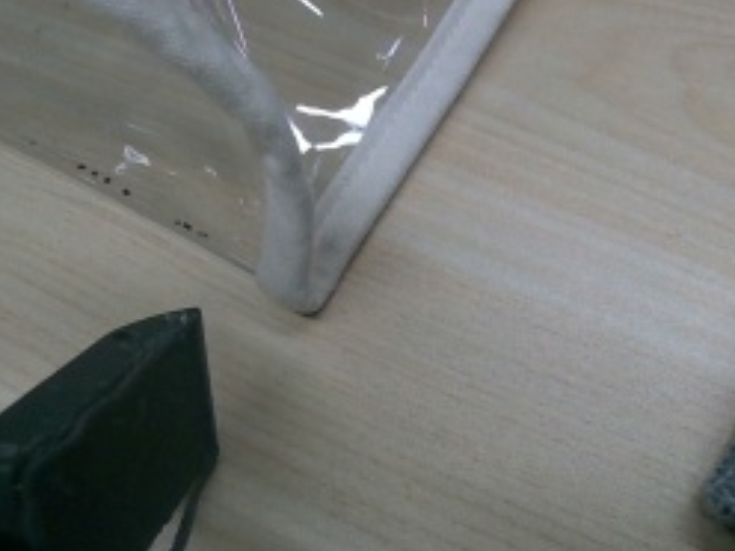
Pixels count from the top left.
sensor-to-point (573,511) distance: 9.1 centimeters
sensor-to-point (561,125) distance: 12.6 centimeters
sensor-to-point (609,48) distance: 13.5 centimeters
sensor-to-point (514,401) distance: 10.0 centimeters
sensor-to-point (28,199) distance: 13.0 centimeters
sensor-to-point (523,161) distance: 12.2 centimeters
